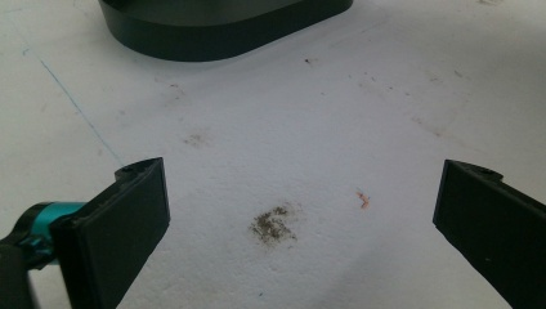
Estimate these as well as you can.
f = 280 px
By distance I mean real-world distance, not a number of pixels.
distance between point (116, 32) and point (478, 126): 30.0 cm
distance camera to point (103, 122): 17.6 cm
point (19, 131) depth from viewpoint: 16.4 cm
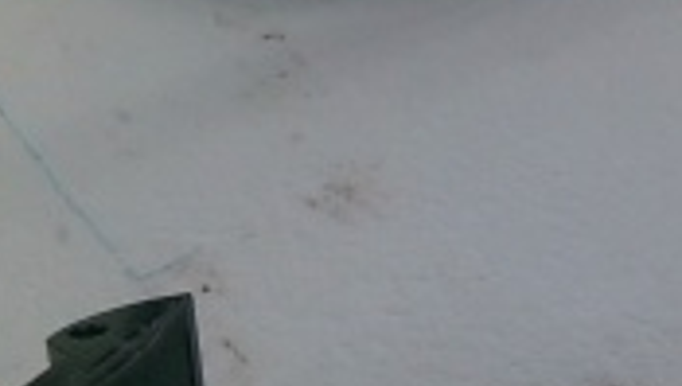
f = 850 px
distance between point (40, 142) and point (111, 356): 12.6 cm
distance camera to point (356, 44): 21.9 cm
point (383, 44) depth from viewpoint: 21.9 cm
